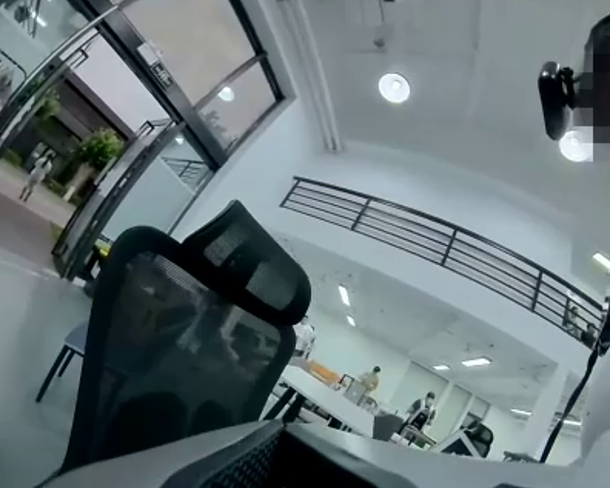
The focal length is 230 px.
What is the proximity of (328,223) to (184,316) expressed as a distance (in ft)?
12.101

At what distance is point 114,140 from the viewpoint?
2937 millimetres

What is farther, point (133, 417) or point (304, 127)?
point (304, 127)

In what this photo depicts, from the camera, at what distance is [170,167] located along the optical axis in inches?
126.14

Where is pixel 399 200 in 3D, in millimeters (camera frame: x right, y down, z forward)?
(1646, -794, 4068)

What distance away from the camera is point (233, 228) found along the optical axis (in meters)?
0.427

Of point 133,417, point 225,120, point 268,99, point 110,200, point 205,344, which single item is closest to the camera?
point 133,417

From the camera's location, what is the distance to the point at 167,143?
2865mm

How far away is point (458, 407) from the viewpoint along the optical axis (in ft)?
16.713

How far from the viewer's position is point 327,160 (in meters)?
5.031

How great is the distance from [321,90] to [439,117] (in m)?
2.096

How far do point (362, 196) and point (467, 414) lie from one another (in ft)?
22.511

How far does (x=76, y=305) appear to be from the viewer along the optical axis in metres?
1.826

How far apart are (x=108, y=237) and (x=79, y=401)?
3.219 meters

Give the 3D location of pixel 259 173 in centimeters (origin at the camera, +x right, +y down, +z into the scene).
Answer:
(-77.3, -125.4, 410.2)

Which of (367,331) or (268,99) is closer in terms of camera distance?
(268,99)

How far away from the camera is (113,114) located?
266.9 centimetres

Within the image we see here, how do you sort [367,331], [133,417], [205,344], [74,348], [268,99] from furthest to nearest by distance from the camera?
1. [367,331]
2. [268,99]
3. [74,348]
4. [205,344]
5. [133,417]

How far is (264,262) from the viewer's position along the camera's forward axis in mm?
530

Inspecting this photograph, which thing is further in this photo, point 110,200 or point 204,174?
point 204,174

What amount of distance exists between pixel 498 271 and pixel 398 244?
1.654m

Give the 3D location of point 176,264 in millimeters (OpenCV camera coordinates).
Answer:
(-231, 28, 388)

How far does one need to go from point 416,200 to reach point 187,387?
14.319ft
